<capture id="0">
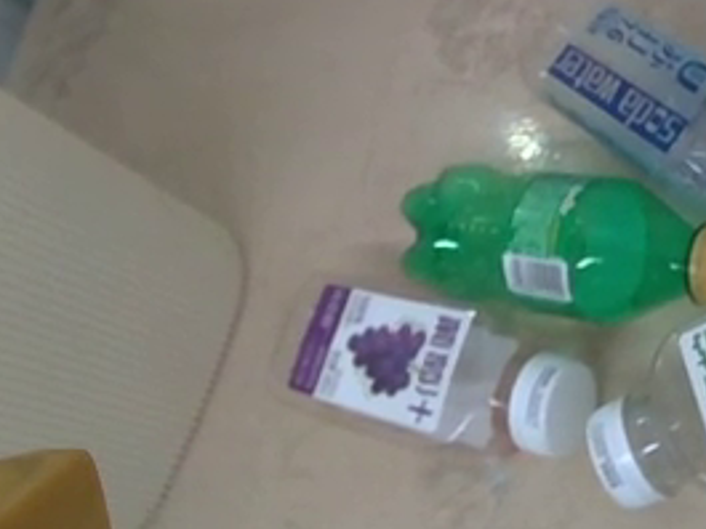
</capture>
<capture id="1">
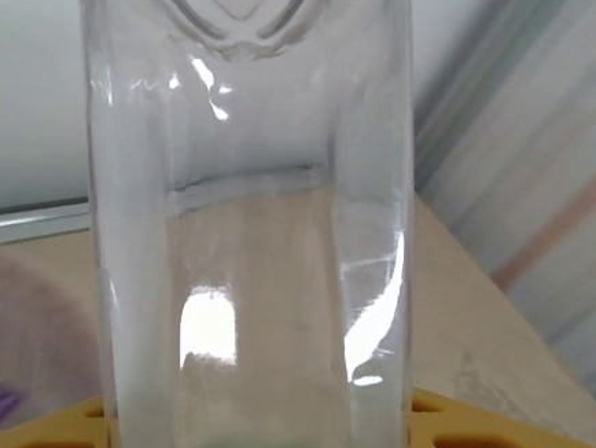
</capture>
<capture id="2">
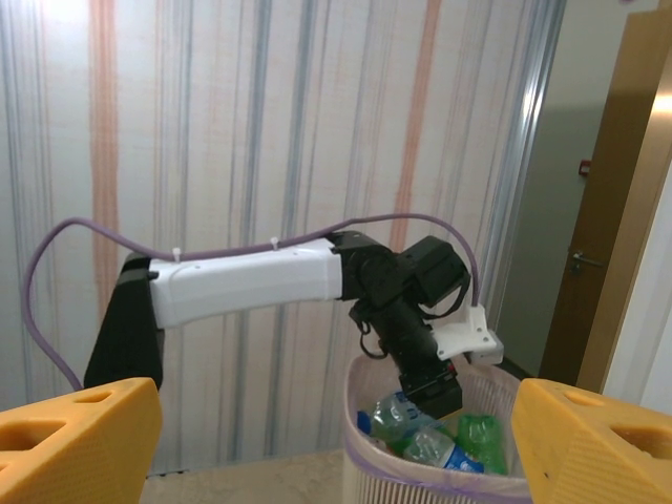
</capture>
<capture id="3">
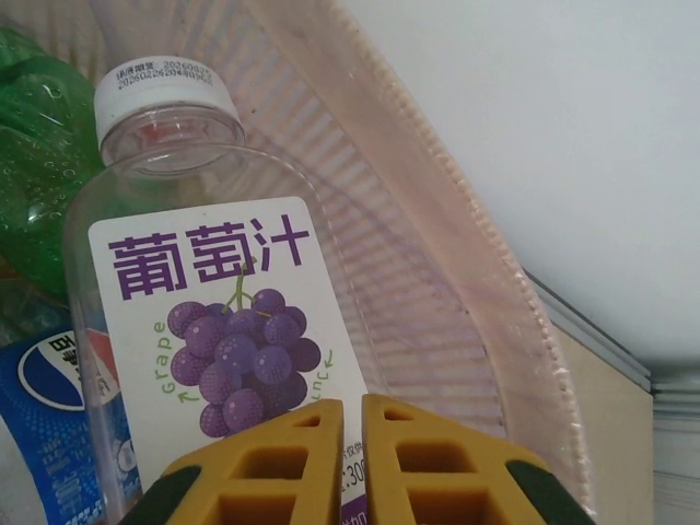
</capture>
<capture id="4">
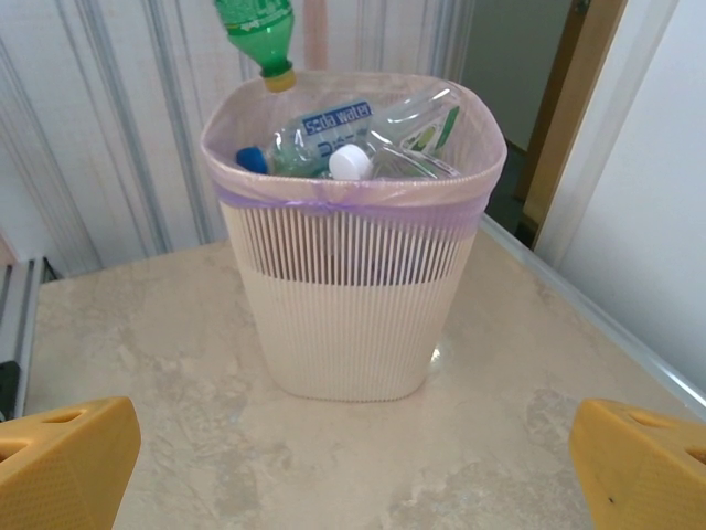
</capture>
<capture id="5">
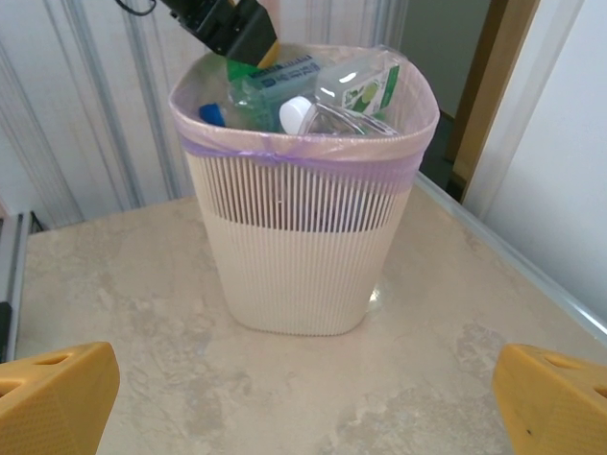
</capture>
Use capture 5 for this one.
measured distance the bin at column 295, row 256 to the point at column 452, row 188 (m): 0.56
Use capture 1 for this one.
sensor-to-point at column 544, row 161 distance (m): 0.84
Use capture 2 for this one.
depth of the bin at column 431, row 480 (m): 0.39
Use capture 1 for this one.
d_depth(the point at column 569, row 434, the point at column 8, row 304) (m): 0.47
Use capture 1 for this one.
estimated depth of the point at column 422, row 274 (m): 0.81
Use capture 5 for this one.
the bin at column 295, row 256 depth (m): 0.39
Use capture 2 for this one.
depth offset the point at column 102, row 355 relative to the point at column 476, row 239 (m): -0.54
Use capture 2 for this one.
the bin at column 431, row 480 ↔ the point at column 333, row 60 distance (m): 0.63
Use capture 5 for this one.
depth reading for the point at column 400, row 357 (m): 0.48
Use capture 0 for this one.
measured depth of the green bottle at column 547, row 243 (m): 0.42
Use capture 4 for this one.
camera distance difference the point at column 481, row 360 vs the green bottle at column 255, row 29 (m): 0.21
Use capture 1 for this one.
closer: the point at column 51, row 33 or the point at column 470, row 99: point at column 51, row 33
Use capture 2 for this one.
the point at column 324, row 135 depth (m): 0.73
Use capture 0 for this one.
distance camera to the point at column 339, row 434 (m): 0.53
